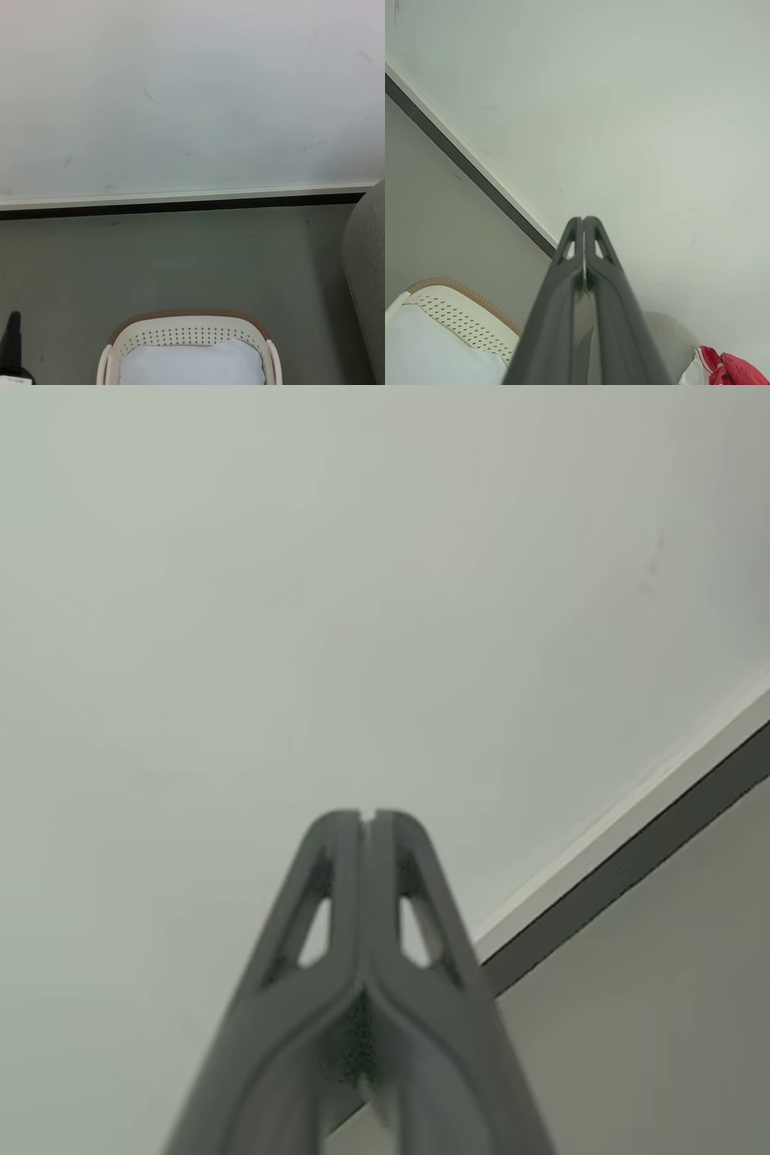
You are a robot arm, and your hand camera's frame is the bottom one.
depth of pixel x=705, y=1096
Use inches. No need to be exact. Close to 26 inches.
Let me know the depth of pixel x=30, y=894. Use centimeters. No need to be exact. Maybe 79 centimeters.
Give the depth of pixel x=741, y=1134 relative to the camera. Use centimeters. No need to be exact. The depth is 62 centimeters.
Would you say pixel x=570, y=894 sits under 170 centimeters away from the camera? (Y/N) Y
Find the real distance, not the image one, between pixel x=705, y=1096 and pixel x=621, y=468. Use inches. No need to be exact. My estimate is 17 inches.
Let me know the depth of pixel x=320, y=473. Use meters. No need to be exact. Approximately 0.63 meters.
